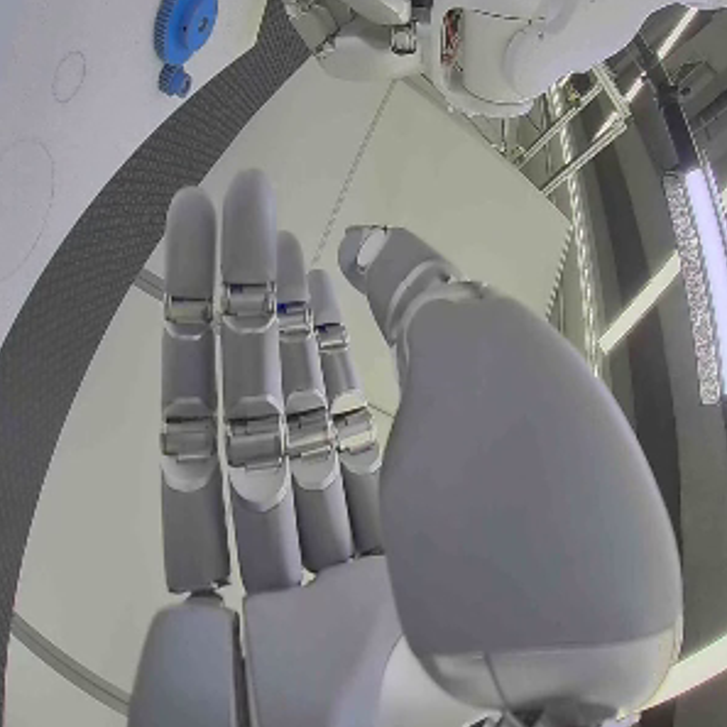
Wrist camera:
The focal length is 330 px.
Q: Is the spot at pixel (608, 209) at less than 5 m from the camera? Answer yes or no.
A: Yes.
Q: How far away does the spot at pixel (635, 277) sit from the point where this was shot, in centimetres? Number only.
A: 196.1
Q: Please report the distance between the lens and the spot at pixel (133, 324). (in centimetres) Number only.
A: 89.1
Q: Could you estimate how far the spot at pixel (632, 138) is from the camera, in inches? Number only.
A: 75.7
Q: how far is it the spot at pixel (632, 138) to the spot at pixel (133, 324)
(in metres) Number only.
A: 3.408
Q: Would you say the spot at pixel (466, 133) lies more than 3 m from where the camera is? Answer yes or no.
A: No.
